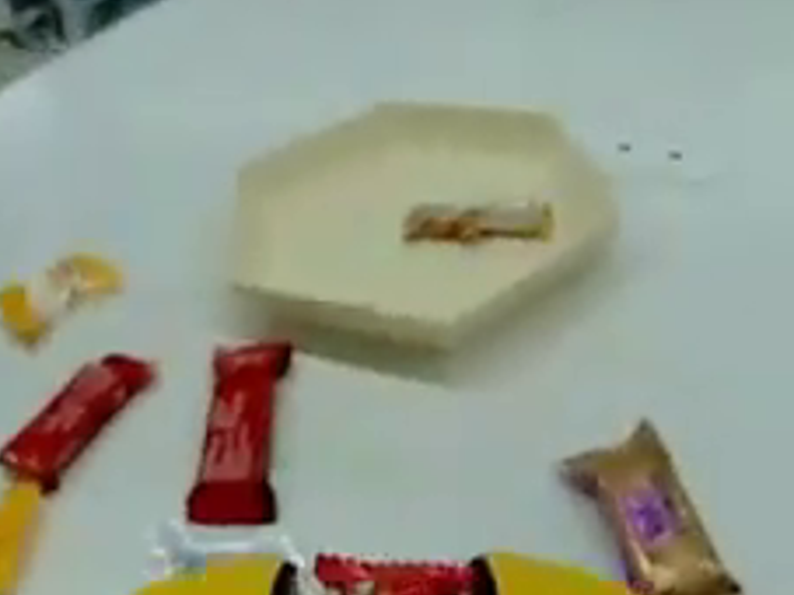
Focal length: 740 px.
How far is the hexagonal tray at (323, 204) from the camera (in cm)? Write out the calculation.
Real span: about 20.5 cm
Edges: (235, 215), (612, 236)
Apparent span = sqrt((612 - 235)^2 + (236 - 215)^2) = 378 px
Depth = focal length * real span / apparent span = 740 * 20.5 / 378 = 40.1 cm
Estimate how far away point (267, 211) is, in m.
0.431
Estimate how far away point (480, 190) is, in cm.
43.3
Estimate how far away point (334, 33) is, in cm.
73.7
